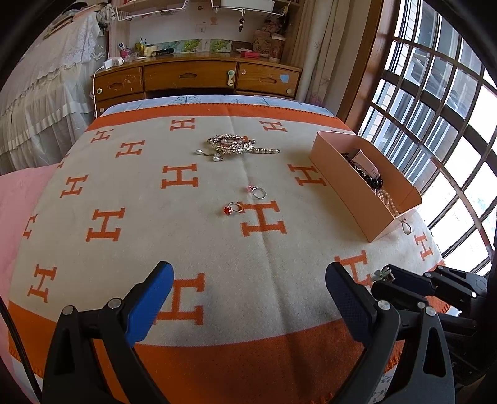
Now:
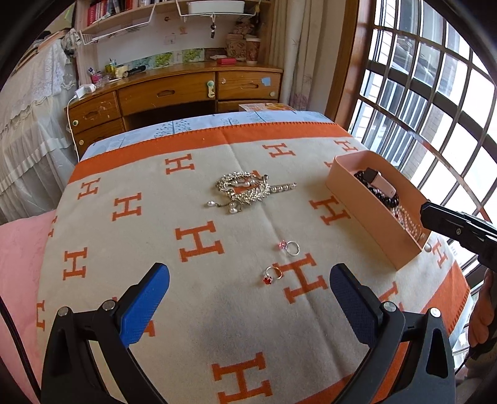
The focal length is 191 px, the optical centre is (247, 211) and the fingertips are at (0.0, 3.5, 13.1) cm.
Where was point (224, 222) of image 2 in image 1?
[206, 166]
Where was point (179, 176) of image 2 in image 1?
[180, 132]
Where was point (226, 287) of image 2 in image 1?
[191, 210]
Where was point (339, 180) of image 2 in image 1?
[321, 153]
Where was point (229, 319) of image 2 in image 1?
[184, 236]
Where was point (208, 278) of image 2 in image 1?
[178, 202]
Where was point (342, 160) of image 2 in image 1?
[327, 136]
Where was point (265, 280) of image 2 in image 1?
[225, 210]
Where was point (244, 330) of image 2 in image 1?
[194, 248]
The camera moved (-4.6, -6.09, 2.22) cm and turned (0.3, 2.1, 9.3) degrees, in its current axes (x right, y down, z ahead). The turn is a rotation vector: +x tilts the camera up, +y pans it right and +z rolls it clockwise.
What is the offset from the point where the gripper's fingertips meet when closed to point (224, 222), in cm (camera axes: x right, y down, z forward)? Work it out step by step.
In image 1: (206, 166)
Lens distortion: small
Corrected for the turn = (206, 166) rotated by (-0.3, -2.1, -9.3) degrees = (192, 174)
Parallax in y = 174 − 222 = -48 px
Pixels from centre = 174 − 211 = -37 px
Depth = (focal length × move down − pixels from centre × move ahead) / parallax = (191 × (-6.09) − (-37) × 2.22) / (-48) = (-1163.19 − (-82.14)) / (-48) = -1081.05 / (-48) = 22.5 cm
Right of the camera = (x − centre x) × depth / focal length = (224 − 247) × 22.5 / 191 = -2.7 cm
Down from the camera = (y − centre y) × depth / focal length = (222 − 211) × 22.5 / 191 = 1.3 cm
Offset = (right, down, depth) − fingertips = (-2.7, 1.3, 22.5) − (0.0, 3.5, 13.1) = (-2.7, -2.2, 9.4) cm
Would the fingertips close on that exact spot? no
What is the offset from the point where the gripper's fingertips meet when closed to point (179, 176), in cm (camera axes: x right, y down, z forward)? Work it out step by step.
In image 1: (180, 132)
Lens distortion: too large to triangulate
Estimated depth ≈ 26.9 cm
Right of the camera ≈ -10.1 cm
Down from the camera ≈ -5.2 cm
Offset = (right, down, depth) − fingertips = (-10.1, -5.2, 26.9) − (0.0, 3.5, 13.1) = (-10.1, -8.7, 13.8) cm
Would the fingertips close on that exact spot? no
